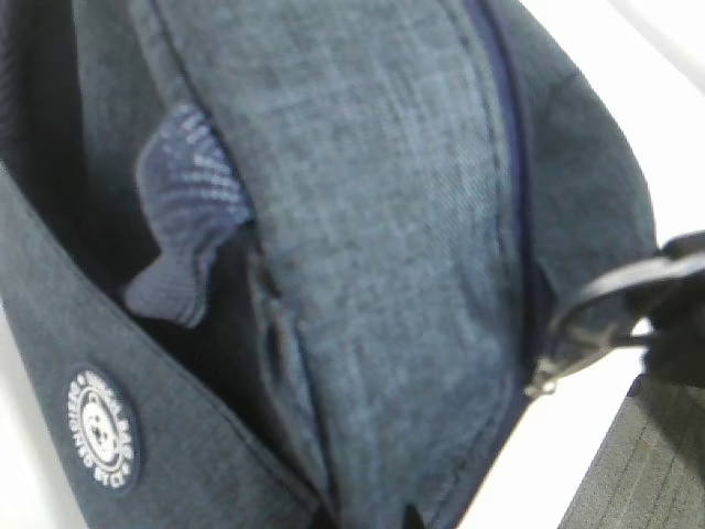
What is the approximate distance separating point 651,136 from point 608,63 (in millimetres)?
98

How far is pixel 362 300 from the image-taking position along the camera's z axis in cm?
11.6

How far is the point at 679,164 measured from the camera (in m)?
0.55

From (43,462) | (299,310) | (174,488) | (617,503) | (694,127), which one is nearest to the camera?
(299,310)

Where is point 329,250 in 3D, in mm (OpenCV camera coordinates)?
(-5, 1, 113)

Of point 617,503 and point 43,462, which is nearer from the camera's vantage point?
point 43,462

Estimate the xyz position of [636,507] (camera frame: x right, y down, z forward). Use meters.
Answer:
(0.704, 0.647, 1.356)

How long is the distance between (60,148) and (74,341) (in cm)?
6.0

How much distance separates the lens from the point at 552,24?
584 mm

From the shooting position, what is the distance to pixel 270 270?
0.360ft

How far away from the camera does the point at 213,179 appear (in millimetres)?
111

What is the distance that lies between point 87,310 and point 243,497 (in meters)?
0.07

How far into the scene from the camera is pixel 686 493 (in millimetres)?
1438

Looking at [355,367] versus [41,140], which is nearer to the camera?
[355,367]

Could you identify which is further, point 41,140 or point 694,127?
point 694,127

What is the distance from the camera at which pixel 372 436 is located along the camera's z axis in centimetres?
11.5

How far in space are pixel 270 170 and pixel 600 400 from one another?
0.32m

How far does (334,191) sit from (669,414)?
5.785 feet

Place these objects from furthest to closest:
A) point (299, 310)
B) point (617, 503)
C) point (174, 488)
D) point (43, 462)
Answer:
point (617, 503) → point (43, 462) → point (174, 488) → point (299, 310)

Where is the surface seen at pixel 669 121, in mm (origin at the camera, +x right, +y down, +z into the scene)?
(336, -132, 580)

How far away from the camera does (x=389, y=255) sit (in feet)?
0.39

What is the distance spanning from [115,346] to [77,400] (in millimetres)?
37

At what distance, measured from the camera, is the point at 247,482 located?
0.12 meters
